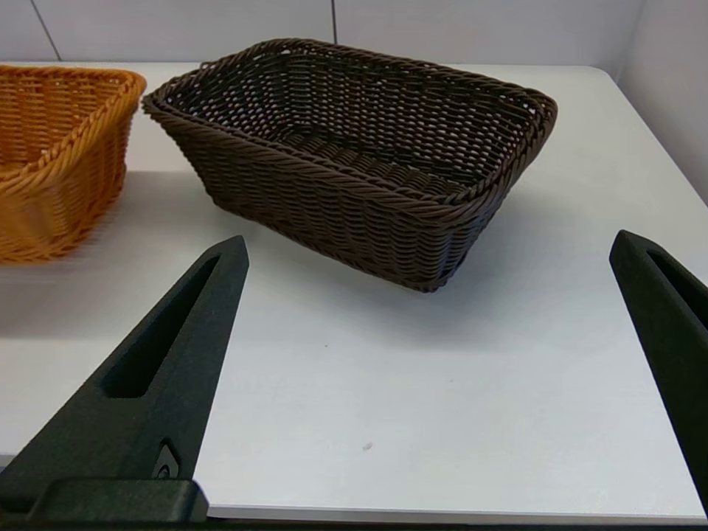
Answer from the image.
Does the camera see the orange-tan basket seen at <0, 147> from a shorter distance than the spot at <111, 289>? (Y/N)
N
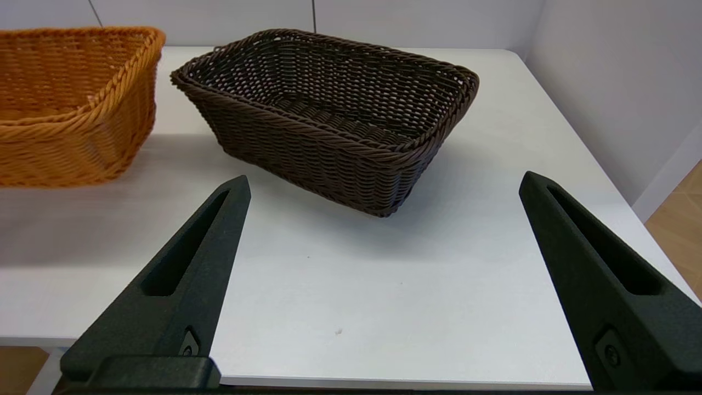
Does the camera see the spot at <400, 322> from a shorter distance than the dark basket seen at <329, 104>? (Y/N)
Y
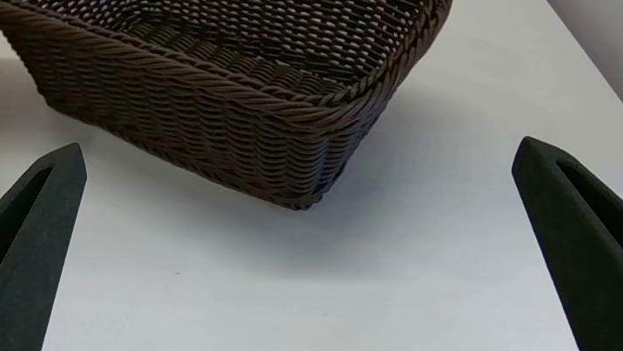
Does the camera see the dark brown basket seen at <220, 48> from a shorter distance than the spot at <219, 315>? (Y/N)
N
